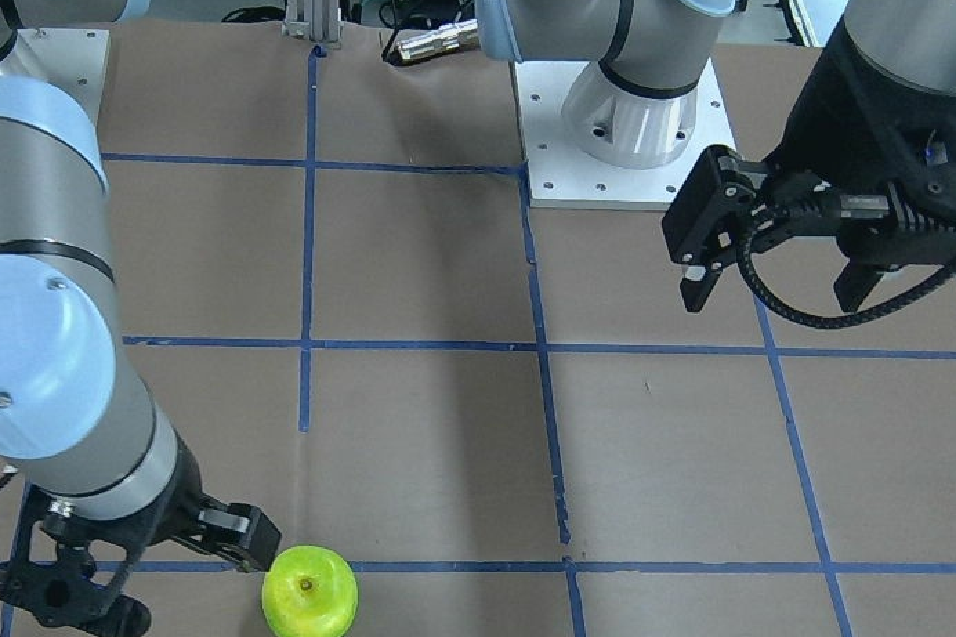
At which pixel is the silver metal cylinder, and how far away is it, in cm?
(445, 37), 117.9 cm
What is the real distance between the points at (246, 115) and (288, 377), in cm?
36.7
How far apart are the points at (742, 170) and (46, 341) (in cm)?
32.9
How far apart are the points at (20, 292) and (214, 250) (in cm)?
63.9
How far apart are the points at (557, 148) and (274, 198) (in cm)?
32.9
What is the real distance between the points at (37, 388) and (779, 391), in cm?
79.3
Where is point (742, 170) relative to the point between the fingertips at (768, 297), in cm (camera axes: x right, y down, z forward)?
-5.0, -4.9, -9.2
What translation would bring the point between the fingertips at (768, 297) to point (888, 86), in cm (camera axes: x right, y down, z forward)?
-1.5, -6.6, -15.9
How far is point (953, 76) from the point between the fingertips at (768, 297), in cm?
18.4
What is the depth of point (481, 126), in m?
1.139
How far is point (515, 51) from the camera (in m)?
0.968
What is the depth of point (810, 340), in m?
1.000
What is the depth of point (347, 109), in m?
1.144
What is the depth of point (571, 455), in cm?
91.8
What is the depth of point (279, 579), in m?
0.775
